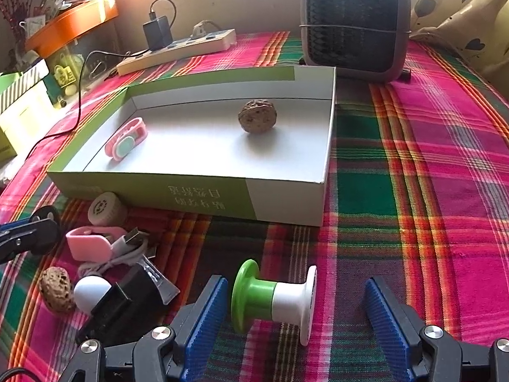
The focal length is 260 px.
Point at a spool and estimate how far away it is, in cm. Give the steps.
Pixel: (278, 301)
Endpoints: (231, 296), (314, 306)
Span in pixels = sqrt((314 - 231)**2 + (306 - 296)**2) = 84 px
True span ~ 3.2 cm
Distance from the camera = focal length * true span / span in pixels = 260 * 3.2 / 84 = 9.9 cm
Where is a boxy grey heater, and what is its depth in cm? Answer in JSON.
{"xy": [354, 10], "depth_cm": 19.8}
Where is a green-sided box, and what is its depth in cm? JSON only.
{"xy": [195, 161], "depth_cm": 19.0}
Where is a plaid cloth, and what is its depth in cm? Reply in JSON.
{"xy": [446, 199], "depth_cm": 15.4}
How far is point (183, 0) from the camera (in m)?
0.424
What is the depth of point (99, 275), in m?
0.126
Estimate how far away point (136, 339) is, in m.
0.104
